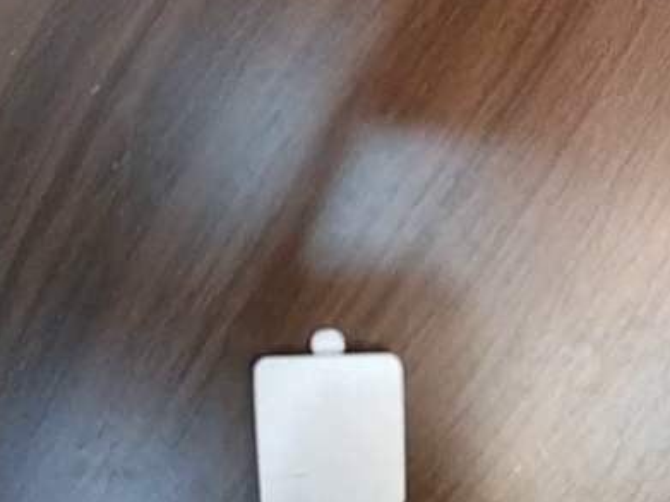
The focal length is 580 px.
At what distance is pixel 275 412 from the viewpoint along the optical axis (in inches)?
3.54

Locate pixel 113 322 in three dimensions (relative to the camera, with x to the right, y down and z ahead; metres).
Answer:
(-0.039, 0.012, 0.096)

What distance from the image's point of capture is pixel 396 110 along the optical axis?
0.317 ft

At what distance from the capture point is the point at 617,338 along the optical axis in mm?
94

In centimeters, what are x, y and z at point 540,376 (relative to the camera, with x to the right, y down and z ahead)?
(3.6, 2.1, 9.4)

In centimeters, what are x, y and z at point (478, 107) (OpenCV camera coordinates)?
(2.5, -2.5, 9.6)

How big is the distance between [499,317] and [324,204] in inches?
1.38

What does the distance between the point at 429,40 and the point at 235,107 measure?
36mm

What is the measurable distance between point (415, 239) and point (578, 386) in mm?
39

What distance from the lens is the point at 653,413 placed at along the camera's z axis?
93mm

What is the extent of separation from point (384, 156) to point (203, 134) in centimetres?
3.1

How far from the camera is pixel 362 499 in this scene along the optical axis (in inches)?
3.47

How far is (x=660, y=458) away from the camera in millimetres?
92

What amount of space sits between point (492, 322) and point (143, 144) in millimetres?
68

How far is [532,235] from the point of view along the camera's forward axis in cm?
9.5

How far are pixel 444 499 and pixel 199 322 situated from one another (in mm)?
53

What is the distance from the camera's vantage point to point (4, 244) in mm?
98

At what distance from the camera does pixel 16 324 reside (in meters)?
0.097
